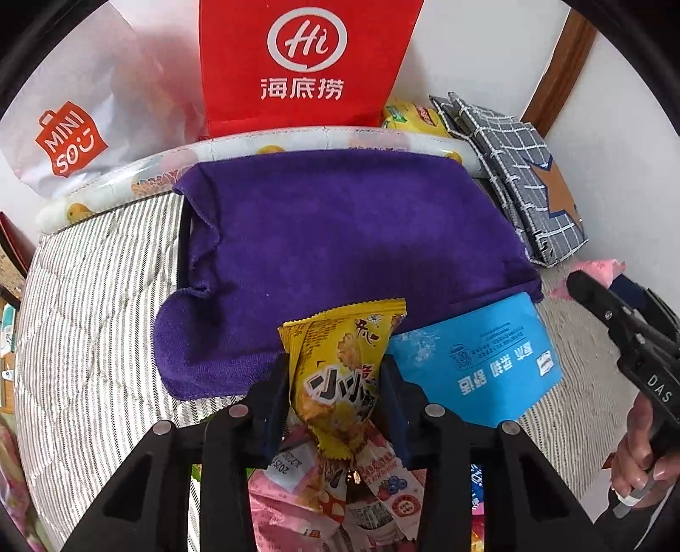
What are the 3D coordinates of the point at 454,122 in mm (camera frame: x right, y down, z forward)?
(202, -292, 336)

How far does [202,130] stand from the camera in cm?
27.8

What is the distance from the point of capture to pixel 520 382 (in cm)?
13.8

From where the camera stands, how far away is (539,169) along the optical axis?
341 millimetres

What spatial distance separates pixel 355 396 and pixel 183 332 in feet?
0.36

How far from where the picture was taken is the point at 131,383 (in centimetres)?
15.0

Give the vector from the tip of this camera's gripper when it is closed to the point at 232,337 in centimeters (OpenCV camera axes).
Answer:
(-7.4, -0.4, 4.6)

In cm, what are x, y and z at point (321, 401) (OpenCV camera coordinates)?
(-0.5, 3.9, 9.0)

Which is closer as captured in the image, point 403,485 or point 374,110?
point 403,485

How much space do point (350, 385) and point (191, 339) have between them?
105 millimetres

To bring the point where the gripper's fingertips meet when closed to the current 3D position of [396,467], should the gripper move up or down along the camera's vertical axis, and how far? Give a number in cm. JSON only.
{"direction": "down", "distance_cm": 5.2}

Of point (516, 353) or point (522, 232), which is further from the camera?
point (522, 232)

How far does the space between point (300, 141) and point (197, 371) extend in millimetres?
238

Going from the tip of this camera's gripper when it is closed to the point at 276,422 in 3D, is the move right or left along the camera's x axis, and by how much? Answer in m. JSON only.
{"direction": "left", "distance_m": 0.019}

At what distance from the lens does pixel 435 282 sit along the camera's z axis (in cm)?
23.3

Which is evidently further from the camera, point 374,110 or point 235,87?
point 374,110

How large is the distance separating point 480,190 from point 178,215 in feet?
1.16

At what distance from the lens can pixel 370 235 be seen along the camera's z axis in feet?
0.80

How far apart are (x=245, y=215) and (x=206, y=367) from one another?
15.3cm

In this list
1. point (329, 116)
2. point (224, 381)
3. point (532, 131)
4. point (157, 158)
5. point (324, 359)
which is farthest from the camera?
point (532, 131)

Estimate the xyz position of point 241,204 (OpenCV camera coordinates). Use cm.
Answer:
(-9.3, -9.0, 23.7)

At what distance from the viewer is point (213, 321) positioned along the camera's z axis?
171mm

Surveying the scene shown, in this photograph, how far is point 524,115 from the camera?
1.325ft

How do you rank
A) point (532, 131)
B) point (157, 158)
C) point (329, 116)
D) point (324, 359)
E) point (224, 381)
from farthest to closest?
1. point (532, 131)
2. point (329, 116)
3. point (157, 158)
4. point (224, 381)
5. point (324, 359)

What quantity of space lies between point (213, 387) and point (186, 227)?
5.12 inches

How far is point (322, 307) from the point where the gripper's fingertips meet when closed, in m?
0.08

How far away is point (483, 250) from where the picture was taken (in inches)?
10.21
